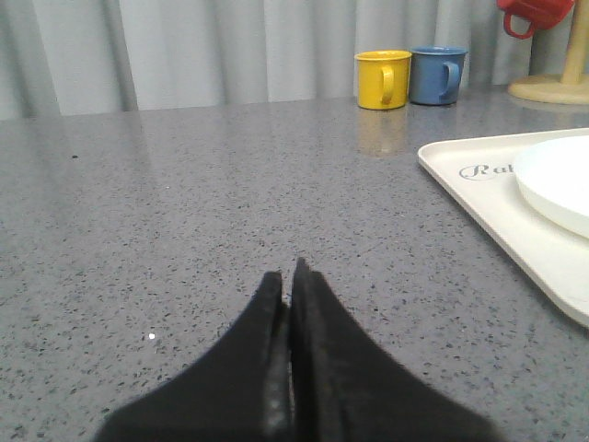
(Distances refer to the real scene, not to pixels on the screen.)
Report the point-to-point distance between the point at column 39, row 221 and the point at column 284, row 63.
Looks like 0.431 meters.
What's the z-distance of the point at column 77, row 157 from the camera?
Somewhere near 0.500 meters.
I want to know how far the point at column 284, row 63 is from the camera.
The depth is 0.676 meters.
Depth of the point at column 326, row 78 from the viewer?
Looks like 0.703 meters.
